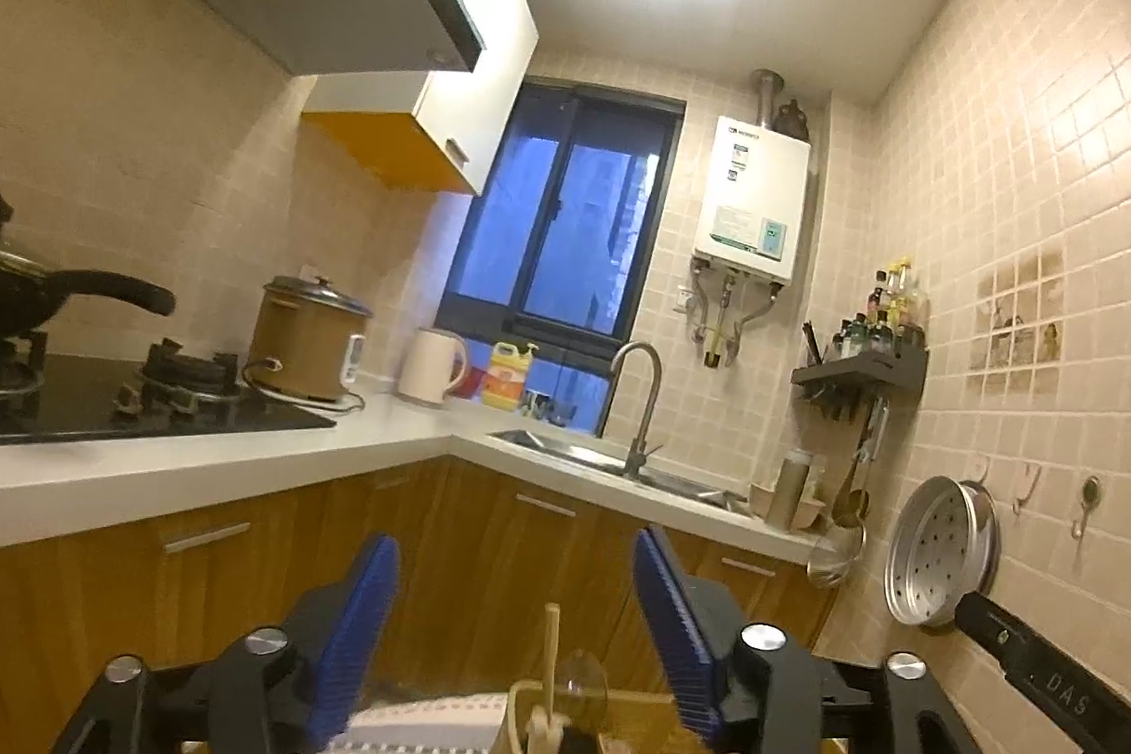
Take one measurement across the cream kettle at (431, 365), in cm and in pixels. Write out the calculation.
Physical size ≈ 19.9 cm
Opposite edges: (405, 357), (464, 377)
Apparent size = √((464 − 405)² + (377 − 357)²) = 62 px
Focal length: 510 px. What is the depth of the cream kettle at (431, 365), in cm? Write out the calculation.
Distance from the camera = focal length × physical size / apparent size = 510 × 19.9 / 62 = 163.7 cm
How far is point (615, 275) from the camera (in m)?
1.761
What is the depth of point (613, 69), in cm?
168.4
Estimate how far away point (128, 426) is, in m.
0.448
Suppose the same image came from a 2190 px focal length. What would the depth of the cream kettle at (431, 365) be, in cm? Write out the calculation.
Distance from the camera = focal length × physical size / apparent size = 2190 × 19.9 / 62 = 702.9 cm
